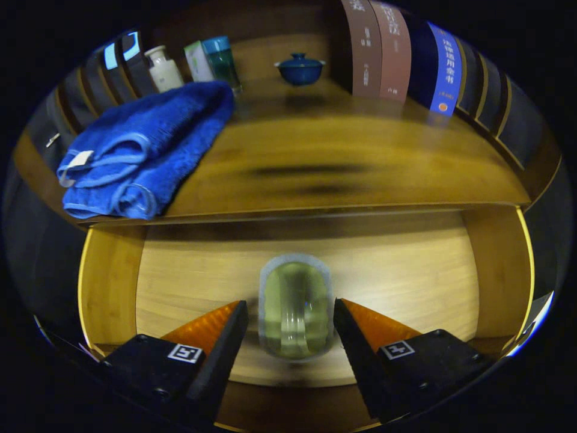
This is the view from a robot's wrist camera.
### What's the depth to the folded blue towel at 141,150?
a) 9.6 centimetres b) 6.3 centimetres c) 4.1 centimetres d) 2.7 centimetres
a)

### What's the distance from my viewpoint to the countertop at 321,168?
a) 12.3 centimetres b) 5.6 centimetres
a)

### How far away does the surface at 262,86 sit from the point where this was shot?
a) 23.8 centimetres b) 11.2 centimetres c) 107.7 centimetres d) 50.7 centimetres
a)

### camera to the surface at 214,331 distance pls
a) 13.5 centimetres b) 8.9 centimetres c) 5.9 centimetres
b)

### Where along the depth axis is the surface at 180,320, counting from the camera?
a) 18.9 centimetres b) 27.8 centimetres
a)

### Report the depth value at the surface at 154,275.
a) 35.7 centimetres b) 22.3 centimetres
b)

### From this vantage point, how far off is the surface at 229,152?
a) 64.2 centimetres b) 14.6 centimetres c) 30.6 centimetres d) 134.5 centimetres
b)

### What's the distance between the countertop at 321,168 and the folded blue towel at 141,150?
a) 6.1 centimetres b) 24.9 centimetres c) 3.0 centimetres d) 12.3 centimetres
d)

